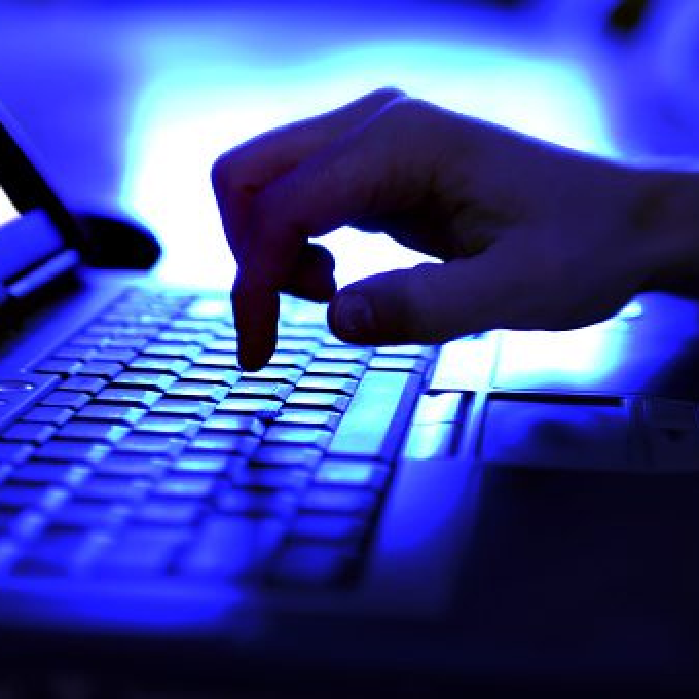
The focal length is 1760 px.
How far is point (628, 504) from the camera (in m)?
0.396
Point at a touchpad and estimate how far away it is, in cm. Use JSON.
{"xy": [595, 434], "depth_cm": 44.1}
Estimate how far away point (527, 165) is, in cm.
46.6
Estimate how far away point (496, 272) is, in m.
0.456
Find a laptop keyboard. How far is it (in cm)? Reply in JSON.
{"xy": [177, 459], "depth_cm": 42.8}
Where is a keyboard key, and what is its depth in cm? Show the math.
Pixel: (231, 547)
Opposite edges: (177, 564), (282, 533)
Apparent size = √((282 - 177)² + (564 - 533)²) = 109 px
Physical size ≈ 2.4 cm
Distance from the camera = focal length × physical size / apparent size = 1760 × 2.4 / 109 = 38.8 cm
